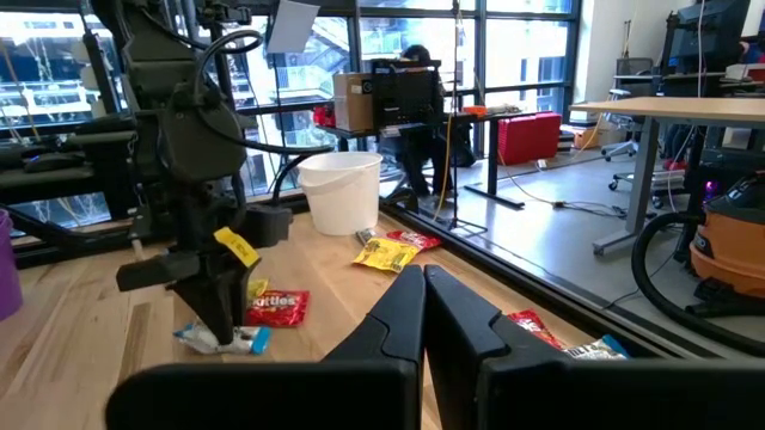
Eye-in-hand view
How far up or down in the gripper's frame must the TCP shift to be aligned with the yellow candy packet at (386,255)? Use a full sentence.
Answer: For the arm to point straight at the yellow candy packet at (386,255), its up/down shift in the tool frame is 7.3 inches down.
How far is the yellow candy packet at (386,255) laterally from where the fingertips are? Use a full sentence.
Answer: With respect to the gripper tips, the lateral displacement of the yellow candy packet at (386,255) is 0.6 inches to the left.
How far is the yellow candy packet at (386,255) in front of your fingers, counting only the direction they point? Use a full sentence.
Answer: The yellow candy packet at (386,255) lies ahead of the gripper tips, along the gripper axis, by 15.4 inches.
